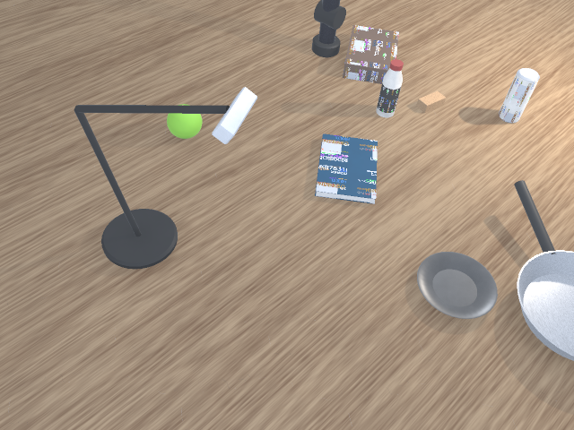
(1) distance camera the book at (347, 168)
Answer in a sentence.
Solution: Relative to the camera, the book at (347, 168) sits at a depth of 1.21 metres.
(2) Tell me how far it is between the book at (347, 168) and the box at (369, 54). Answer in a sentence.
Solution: The estimated distance from the box at (369, 54) to the book at (347, 168) is 0.43 metres.
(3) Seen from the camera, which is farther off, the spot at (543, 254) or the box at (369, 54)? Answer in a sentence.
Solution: In terms of distance to the camera, between the spot at (543, 254) and the box at (369, 54) the larger belongs to the box at (369, 54).
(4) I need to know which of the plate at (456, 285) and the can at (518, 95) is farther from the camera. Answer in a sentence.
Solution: Between the plate at (456, 285) and the can at (518, 95), the object deeper in the scene is the can.
